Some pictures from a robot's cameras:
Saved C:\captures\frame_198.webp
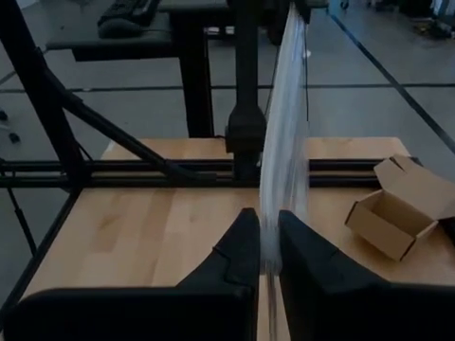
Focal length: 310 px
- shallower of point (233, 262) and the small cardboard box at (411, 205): point (233, 262)
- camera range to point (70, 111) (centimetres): 55.7
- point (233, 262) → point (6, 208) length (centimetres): 193.6
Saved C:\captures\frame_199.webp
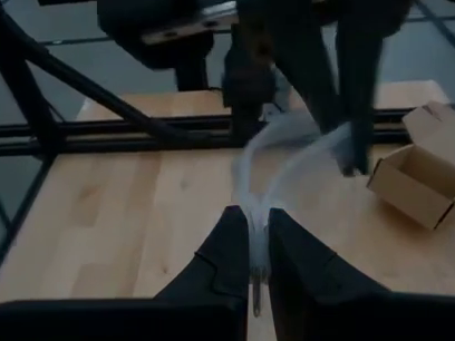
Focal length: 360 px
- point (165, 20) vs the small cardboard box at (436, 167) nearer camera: point (165, 20)
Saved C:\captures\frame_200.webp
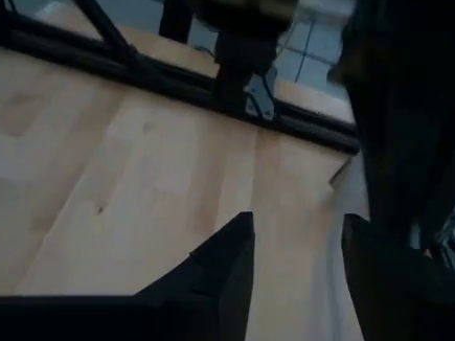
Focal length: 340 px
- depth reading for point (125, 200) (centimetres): 42.2
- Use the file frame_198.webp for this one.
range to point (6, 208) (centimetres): 161.2
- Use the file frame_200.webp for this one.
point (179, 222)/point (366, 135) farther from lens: point (179, 222)
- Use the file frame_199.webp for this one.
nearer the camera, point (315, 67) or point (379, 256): point (315, 67)
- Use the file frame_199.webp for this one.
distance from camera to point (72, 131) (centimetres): 67.9
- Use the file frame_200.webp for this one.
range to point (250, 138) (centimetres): 56.5
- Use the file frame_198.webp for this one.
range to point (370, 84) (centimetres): 262.1
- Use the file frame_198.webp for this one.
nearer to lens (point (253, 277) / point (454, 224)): point (253, 277)
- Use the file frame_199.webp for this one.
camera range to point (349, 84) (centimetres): 14.2
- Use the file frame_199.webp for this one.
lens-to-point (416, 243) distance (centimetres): 49.7
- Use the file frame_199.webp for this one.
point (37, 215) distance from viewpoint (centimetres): 56.7
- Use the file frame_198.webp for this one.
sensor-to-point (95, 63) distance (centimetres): 306.3
